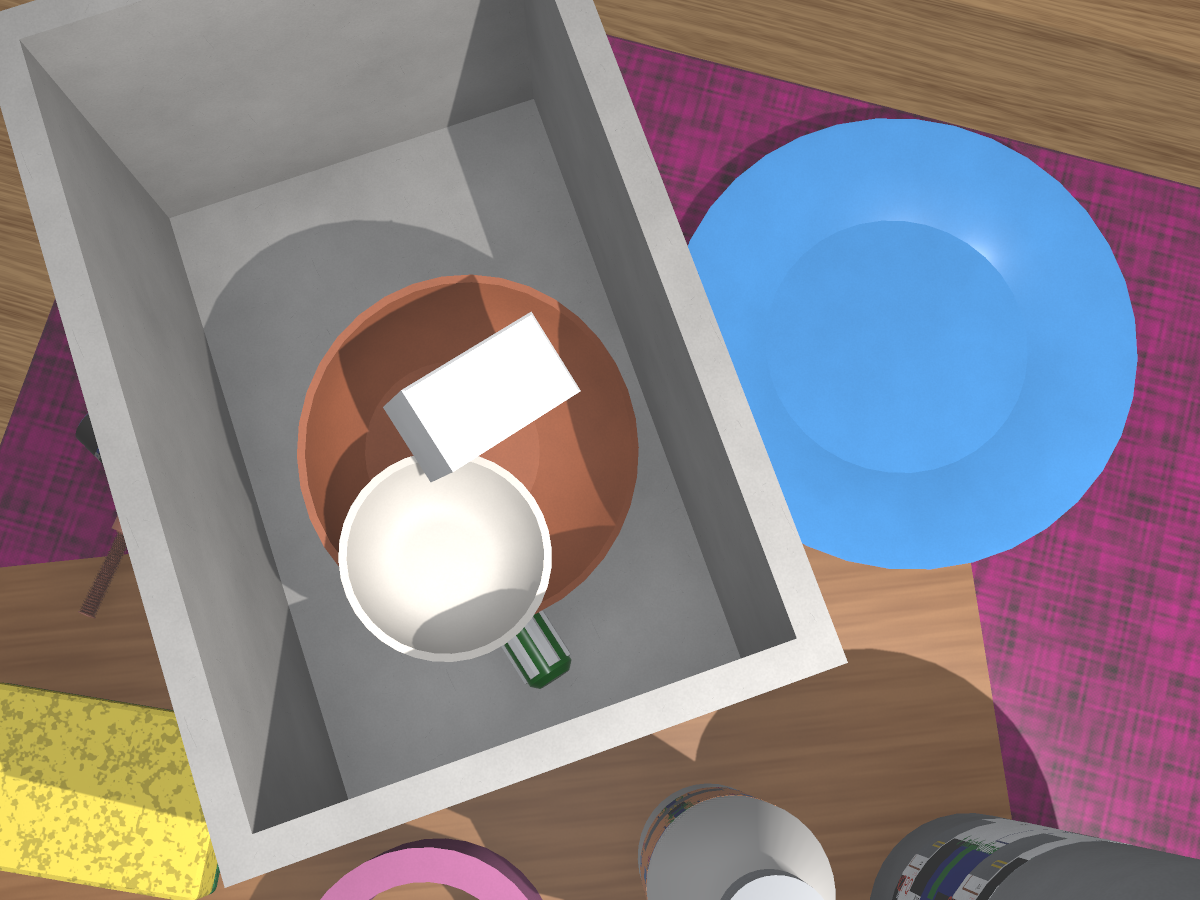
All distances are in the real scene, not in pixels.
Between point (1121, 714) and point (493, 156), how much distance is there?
1.215 ft

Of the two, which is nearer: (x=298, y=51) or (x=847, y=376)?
(x=298, y=51)

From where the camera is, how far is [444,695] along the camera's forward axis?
23.29 inches

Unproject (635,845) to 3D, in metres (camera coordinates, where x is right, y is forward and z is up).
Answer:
(0.015, 0.582, -0.165)

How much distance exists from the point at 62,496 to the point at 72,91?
188mm

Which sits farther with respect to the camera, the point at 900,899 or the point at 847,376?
the point at 847,376

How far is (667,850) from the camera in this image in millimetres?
443

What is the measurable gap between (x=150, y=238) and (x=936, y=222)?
344mm

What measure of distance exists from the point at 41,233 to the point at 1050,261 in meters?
0.42

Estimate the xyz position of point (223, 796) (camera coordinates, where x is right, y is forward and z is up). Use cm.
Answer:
(-11.4, 42.1, -10.5)

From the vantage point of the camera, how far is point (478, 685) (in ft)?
1.94

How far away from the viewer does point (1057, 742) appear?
59.1 cm

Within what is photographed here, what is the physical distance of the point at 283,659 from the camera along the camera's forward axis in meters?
0.55

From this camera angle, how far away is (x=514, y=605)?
1.751 ft

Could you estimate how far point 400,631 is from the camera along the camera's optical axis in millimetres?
524

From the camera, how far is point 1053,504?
1.950ft

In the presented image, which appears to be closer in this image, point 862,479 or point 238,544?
point 238,544
